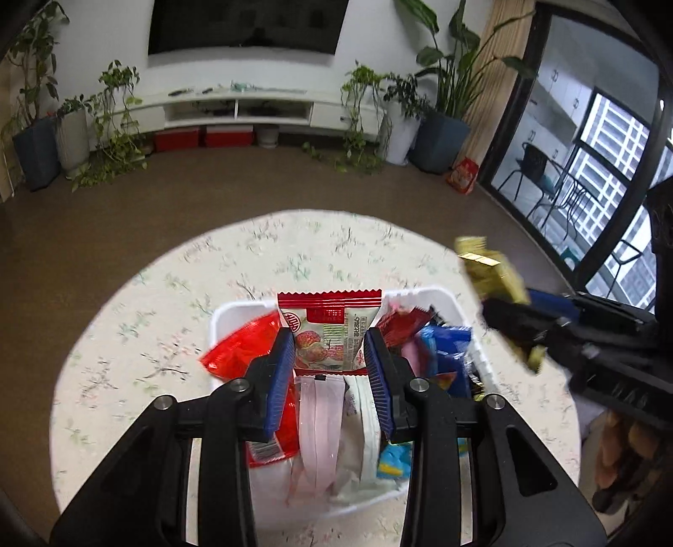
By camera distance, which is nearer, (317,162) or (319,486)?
(319,486)

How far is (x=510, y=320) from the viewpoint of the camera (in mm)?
108

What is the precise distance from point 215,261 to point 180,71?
1.867 meters

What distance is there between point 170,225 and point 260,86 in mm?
1248

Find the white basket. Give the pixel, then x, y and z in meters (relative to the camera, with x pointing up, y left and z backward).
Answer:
(235, 309), at (-0.036, 0.086, -0.228)

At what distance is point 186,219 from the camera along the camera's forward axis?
1.038 meters

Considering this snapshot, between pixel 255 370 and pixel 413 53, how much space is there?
232.4 centimetres

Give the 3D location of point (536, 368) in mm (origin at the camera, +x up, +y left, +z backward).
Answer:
(-53, -110, -97)

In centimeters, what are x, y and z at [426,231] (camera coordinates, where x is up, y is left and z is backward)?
(21.0, -54.5, -136.4)

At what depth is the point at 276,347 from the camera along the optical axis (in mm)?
104

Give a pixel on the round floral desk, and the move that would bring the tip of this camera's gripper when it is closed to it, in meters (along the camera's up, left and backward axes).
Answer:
[147,319], offset (-0.018, 0.190, -0.092)

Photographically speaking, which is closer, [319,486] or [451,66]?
[319,486]

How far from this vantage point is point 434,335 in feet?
0.741

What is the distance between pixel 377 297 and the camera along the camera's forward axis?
0.371 ft

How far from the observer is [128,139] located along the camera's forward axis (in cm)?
110.9

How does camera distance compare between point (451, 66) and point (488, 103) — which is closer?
point (451, 66)

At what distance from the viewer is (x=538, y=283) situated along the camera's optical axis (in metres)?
1.332

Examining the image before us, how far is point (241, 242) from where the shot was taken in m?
0.329

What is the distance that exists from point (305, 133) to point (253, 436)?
1996mm

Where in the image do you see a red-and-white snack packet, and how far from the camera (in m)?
(329, 326), 0.120 m
